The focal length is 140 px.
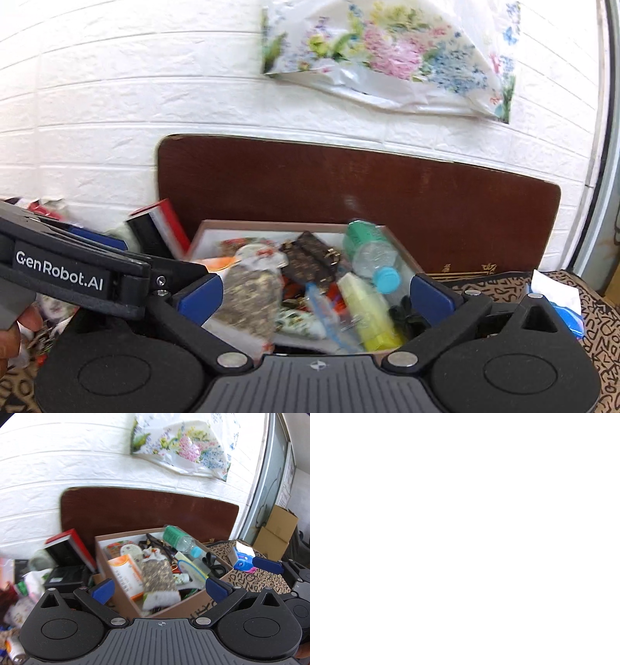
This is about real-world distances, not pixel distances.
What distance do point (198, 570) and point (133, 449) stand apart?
1.129ft

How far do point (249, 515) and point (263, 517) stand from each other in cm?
48.8

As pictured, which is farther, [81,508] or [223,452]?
[223,452]

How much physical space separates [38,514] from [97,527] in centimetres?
18.0

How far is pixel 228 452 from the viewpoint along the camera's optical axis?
0.462 m

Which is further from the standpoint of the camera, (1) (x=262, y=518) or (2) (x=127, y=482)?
(1) (x=262, y=518)

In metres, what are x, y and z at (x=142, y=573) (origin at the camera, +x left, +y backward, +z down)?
(0.034, -0.279, 0.056)

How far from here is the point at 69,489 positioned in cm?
28.8

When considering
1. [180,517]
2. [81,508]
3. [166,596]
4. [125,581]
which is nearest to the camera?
[166,596]

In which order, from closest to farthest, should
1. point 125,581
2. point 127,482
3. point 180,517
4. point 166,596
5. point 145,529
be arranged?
point 166,596 < point 125,581 < point 127,482 < point 145,529 < point 180,517

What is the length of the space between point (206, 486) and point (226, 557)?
0.342 metres

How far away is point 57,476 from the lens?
0.259 m

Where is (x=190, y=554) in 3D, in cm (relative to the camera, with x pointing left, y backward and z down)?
(-8.8, -41.8, 3.1)

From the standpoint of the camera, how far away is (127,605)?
23.5 cm

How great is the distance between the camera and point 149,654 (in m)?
0.041

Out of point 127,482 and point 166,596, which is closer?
point 166,596

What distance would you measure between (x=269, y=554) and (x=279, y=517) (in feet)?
1.286

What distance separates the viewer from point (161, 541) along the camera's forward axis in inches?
17.03

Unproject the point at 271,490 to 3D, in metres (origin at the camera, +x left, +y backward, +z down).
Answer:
(-1.101, -1.046, -0.531)

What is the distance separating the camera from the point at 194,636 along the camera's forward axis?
1.95 inches

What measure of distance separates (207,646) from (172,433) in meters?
0.432

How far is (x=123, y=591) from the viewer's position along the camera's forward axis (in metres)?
0.236

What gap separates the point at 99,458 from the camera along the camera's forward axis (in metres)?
0.298
